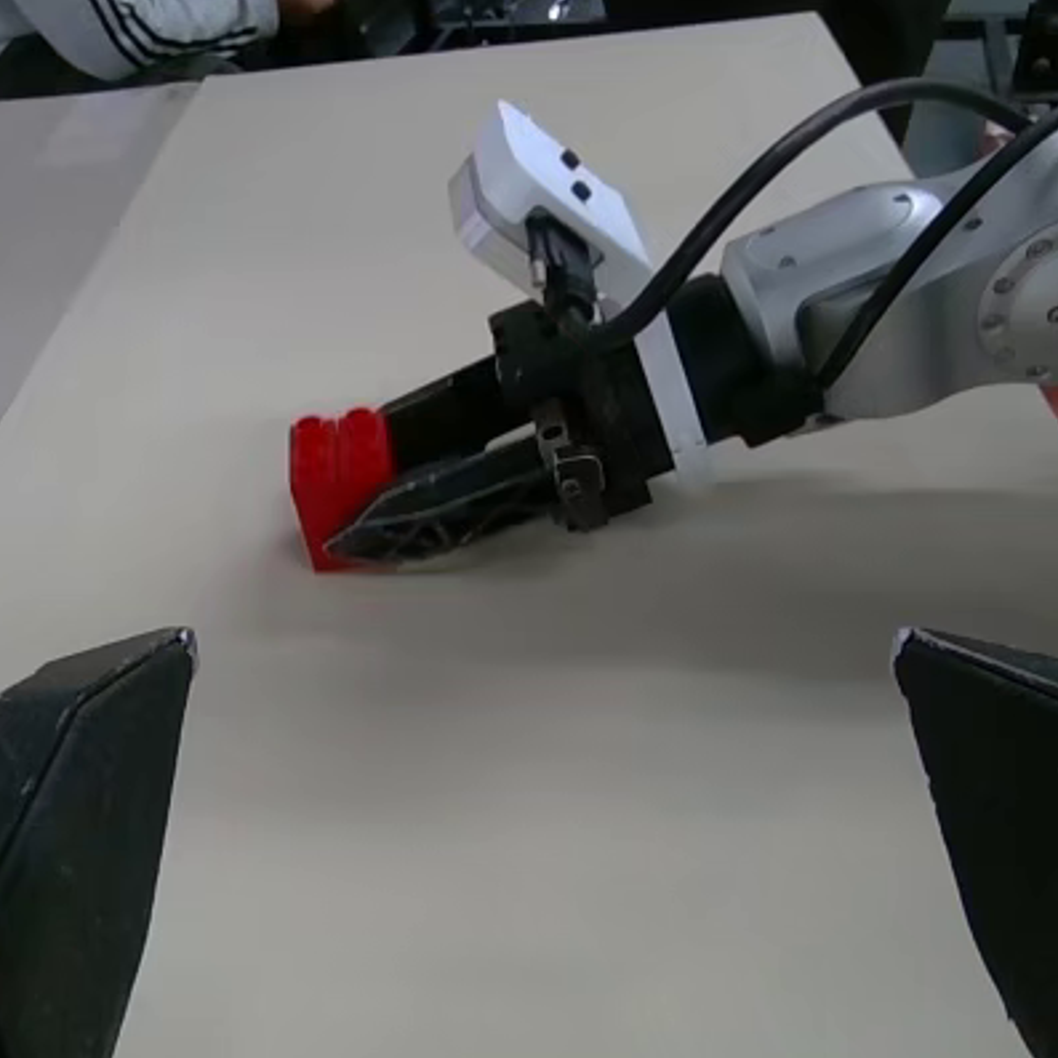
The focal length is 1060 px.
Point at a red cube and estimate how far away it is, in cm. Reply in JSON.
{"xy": [339, 478], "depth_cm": 31.2}
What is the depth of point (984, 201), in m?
0.266
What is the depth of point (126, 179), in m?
0.570
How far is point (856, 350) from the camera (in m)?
0.275
